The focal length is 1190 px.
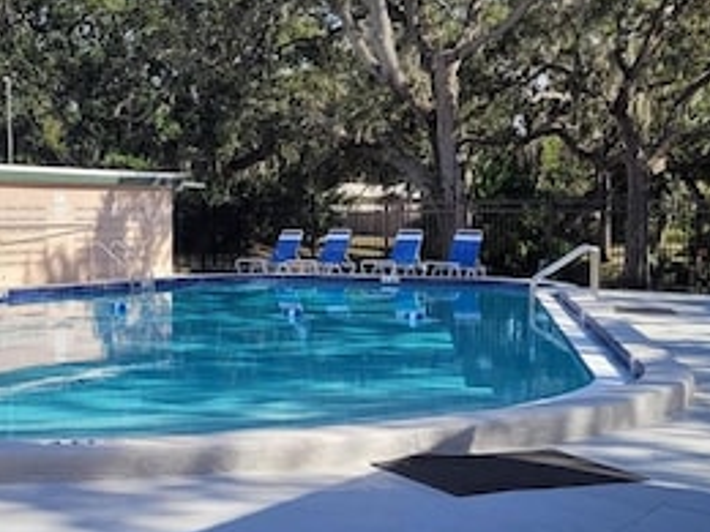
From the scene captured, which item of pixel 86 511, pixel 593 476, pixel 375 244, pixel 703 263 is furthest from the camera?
pixel 375 244

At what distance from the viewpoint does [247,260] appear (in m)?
23.0

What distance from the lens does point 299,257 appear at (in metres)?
22.4

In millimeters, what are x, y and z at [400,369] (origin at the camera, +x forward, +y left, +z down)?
(10921, -385, 941)

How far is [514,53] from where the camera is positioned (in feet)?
71.7

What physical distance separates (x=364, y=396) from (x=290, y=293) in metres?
9.50

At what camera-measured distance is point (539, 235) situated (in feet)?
75.9

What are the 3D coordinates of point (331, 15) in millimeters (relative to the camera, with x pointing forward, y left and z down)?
(23123, 481, -4829)

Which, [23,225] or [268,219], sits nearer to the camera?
[23,225]

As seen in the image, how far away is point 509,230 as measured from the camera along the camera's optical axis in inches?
922

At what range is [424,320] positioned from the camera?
1497 centimetres

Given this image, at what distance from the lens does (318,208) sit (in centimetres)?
2551

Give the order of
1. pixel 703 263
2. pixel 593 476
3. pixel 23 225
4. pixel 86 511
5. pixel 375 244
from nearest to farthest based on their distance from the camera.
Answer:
pixel 86 511 < pixel 593 476 < pixel 23 225 < pixel 703 263 < pixel 375 244

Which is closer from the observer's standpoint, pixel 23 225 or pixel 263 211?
pixel 23 225

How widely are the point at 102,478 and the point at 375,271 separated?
16.0m

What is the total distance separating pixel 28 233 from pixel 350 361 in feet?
30.2

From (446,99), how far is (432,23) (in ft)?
8.33

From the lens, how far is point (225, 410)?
8.78 m

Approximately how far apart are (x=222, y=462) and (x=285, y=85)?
61.1 feet

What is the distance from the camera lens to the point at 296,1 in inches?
868

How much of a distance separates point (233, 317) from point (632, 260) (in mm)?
7970

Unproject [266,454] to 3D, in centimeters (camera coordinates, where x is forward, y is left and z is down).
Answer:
(530, 40, 84)

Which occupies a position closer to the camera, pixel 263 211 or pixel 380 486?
pixel 380 486
